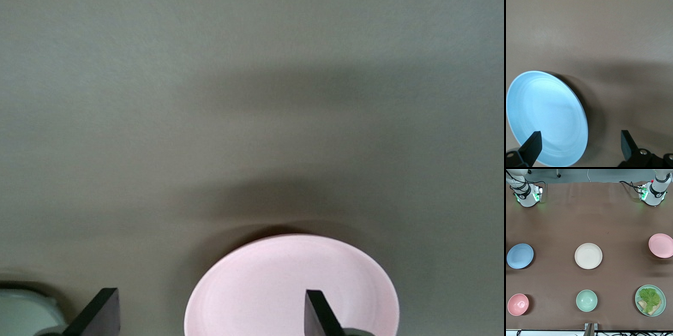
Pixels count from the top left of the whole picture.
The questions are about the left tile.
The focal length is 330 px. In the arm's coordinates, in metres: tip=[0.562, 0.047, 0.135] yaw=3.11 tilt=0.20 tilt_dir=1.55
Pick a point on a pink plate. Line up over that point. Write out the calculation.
Pink plate: pixel (290, 310)
Where the gripper would land: (219, 211)
Offset right in the image ≈ 0.066 m
Offset up in the image ≈ -0.107 m
Image right, in the arm's axes = (cos(yaw), sin(yaw)) = (cos(3.11), sin(3.11)) = (-1.000, 0.032)
Image up, in the arm's axes = (-sin(yaw), cos(yaw)) = (-0.032, -1.000)
Move = offset right × image right + offset up × image up = 0.066 × (-1.000, 0.032) + (-0.107) × (-0.032, -1.000) = (-0.063, 0.109) m
New position = tip + move = (0.562, 0.047) + (-0.063, 0.109) = (0.499, 0.156) m
Distance to move = √((-0.063)² + 0.109²) = 0.126 m
Lined up to begin with (within 0.02 m)? 0.126 ≥ 0.02, so no
